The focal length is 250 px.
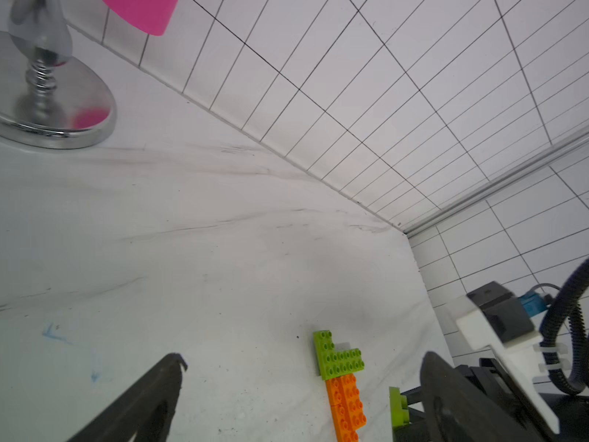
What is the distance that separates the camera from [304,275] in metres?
0.47

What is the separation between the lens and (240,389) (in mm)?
296

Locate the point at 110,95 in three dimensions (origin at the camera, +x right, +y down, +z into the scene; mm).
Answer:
(-257, -164, 341)

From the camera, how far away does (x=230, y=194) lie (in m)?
0.44

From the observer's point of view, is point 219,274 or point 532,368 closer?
point 532,368

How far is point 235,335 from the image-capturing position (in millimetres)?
322

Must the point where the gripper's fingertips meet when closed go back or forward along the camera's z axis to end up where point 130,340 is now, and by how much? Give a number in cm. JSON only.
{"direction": "forward", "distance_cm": 15.0}

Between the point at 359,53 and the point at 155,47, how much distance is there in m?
0.37

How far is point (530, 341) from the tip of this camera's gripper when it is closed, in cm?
18.3

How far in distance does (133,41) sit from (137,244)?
34.3 cm

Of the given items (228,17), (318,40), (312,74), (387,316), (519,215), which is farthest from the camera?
(519,215)

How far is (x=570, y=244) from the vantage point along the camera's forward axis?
63.7cm

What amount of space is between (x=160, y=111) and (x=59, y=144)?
167 millimetres

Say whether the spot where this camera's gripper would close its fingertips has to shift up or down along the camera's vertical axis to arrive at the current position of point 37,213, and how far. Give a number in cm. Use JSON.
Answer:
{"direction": "up", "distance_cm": 5.7}

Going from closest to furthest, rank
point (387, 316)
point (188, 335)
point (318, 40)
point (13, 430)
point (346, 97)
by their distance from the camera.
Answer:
point (13, 430) < point (188, 335) < point (318, 40) < point (346, 97) < point (387, 316)

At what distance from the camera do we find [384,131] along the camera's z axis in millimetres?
608

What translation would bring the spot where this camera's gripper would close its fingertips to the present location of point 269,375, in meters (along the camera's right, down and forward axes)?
(-0.032, 0.142, 0.233)

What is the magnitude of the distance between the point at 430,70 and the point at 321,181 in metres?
0.33

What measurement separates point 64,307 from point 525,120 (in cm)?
93.9

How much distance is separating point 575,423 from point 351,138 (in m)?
0.54

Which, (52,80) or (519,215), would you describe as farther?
(519,215)

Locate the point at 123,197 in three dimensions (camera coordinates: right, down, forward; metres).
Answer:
(-0.216, -0.027, 0.307)

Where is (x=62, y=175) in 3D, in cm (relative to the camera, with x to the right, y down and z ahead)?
(-26.1, -4.7, 27.2)

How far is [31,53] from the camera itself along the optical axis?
0.828ft

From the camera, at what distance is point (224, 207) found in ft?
1.35

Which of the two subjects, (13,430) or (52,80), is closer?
(13,430)

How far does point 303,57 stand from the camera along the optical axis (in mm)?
464
